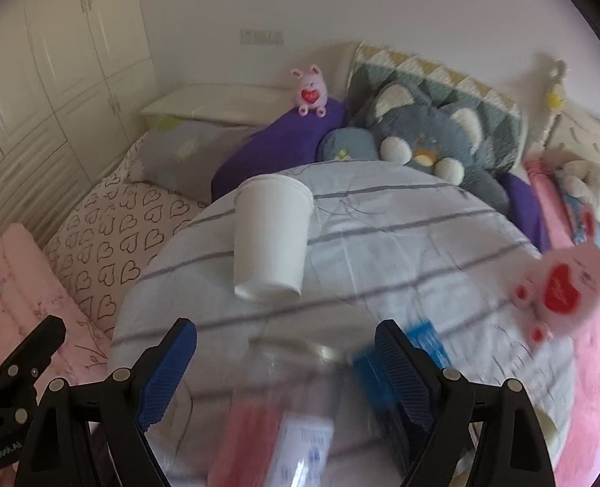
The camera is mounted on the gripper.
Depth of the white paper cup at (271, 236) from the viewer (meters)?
0.194 meters
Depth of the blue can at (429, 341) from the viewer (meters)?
0.140 meters
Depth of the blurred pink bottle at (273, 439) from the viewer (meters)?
0.102 meters
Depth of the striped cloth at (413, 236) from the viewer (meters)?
0.266 meters
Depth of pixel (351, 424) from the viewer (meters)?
0.157 meters
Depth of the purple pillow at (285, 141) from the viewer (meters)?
0.646 meters
